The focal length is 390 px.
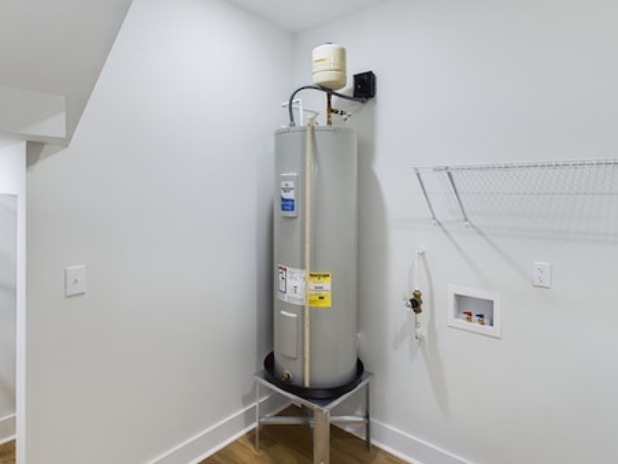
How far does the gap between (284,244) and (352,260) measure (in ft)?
1.20

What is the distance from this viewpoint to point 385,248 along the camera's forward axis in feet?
7.36

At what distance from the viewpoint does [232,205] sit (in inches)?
86.3

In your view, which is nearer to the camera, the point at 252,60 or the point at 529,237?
the point at 529,237

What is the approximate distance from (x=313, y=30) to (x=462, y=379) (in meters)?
2.14

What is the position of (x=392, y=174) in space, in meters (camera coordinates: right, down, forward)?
(0.44, -0.32, 2.19)

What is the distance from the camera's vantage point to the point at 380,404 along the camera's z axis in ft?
7.70

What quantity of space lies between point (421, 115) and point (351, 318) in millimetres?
1113

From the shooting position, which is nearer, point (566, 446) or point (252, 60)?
point (566, 446)

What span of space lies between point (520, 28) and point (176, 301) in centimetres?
204

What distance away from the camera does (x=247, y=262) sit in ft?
7.59

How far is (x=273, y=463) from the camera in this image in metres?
2.12

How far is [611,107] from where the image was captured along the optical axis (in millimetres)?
1626

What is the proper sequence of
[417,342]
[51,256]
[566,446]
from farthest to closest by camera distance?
[417,342]
[566,446]
[51,256]

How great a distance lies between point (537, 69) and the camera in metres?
1.76

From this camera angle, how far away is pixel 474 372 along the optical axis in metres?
2.01

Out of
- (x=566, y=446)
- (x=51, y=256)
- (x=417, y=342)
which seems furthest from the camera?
(x=417, y=342)

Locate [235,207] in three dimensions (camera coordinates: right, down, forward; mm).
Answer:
(-430, -145, 2206)

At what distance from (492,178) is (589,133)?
386 millimetres

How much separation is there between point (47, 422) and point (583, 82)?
253cm

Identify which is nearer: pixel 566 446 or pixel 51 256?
pixel 51 256

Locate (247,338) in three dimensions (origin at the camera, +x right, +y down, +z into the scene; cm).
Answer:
(-38, 63, 236)

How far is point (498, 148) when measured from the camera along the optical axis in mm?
1872
